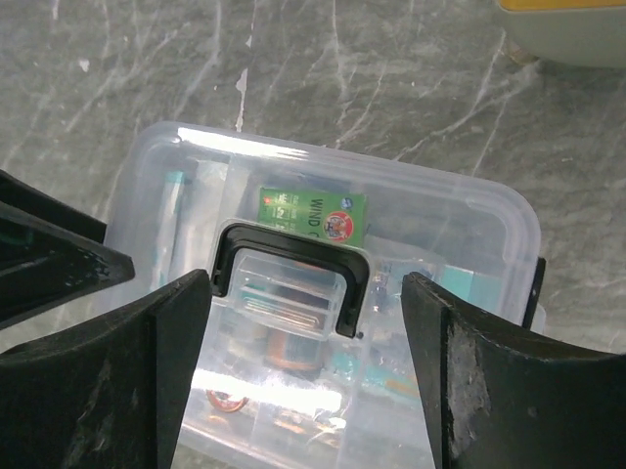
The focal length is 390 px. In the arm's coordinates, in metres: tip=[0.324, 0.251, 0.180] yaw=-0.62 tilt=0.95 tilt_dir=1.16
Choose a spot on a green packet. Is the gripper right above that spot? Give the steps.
Green packet: at (325, 215)
Spot straight below the gripper: (333, 270)
Error right in the picture ≈ -0.006 m
Error up in the picture ≈ 0.026 m
Picture right, in the arm's axes = (cos(yaw), sin(yaw)) = (cos(-0.62), sin(-0.62)) = (0.814, -0.581)
Picture up, in the arm's axes = (-sin(yaw), cos(yaw)) = (0.581, 0.814)
Move = error right * picture right + error up * picture up = -0.006 * (0.814, -0.581) + 0.026 * (0.581, 0.814) = (0.010, 0.025) m
Goal = tip + move = (0.324, 0.251) + (0.010, 0.025) = (0.334, 0.276) m
Distance to move = sqrt(0.010^2 + 0.025^2) = 0.027 m
Lined up (within 0.02 m)? 0.027 >= 0.02, so no
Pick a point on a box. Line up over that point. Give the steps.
Box: at (305, 383)
Spot straight below the gripper: (333, 270)
Error right in the picture ≈ -0.016 m
Error up in the picture ≈ -0.058 m
Picture right, in the arm's axes = (cos(yaw), sin(yaw)) = (cos(-0.62), sin(-0.62)) = (0.814, -0.581)
Picture up, in the arm's axes = (-sin(yaw), cos(yaw)) = (0.581, 0.814)
Move = error right * picture right + error up * picture up = -0.016 * (0.814, -0.581) + (-0.058) * (0.581, 0.814) = (-0.047, -0.038) m
Goal = tip + move = (0.324, 0.251) + (-0.047, -0.038) = (0.277, 0.213) m
Distance to move = sqrt((-0.047)^2 + (-0.038)^2) = 0.060 m
Lined up before moving (within 0.02 m)? 0.060 >= 0.02, so no
